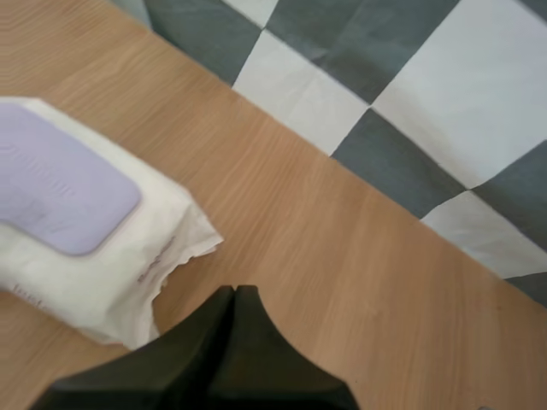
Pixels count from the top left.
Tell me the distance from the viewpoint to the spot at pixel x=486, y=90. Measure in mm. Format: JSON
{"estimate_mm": 332}

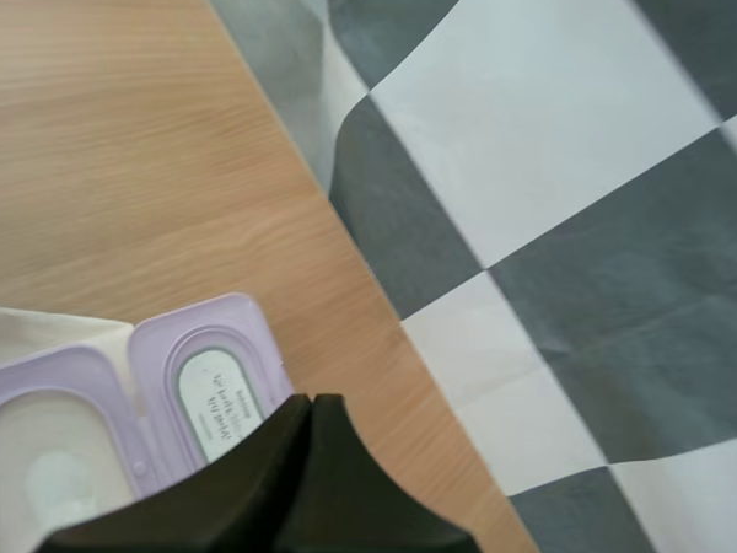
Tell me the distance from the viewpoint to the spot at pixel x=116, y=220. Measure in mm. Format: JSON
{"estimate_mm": 225}

